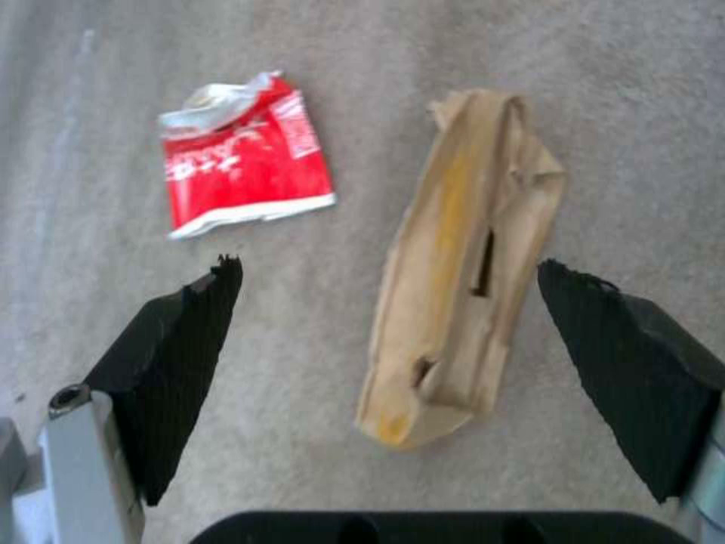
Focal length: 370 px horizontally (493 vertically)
- Say how far the brown paper scrap seen at <454, 264> is from the point at <193, 264>. [inches] Roughly is fine.
- about 10 in
- Say how far the point at <504, 294> is from the red-and-white packet seen at <241, 168>. [inches] Roughly is fine.
- about 9 in
- Say how far the point at <476, 318> is from the point at <664, 372>. [inches] Roughly is fine.
- about 6 in
- Say how far the point at <616, 419> is from the point at <32, 85>. [inches] Roughly is fine.
- about 25 in
- For the red-and-white packet seen at <241, 168> and the brown paper scrap seen at <454, 264>, how much farther from the camera is the first? [inches] Roughly is fine.
- about 4 in
- how much deeper in the frame is the point at <32, 85> than the point at <616, 419>
[inches] Roughly is fine.
- about 14 in
- Tell me the distance from the camera to the point at <193, 264>. [inches] Roughly is fine.
- about 14 in
- Is the point at <664, 372> less than 5 in from the camera? (yes/no)
- yes
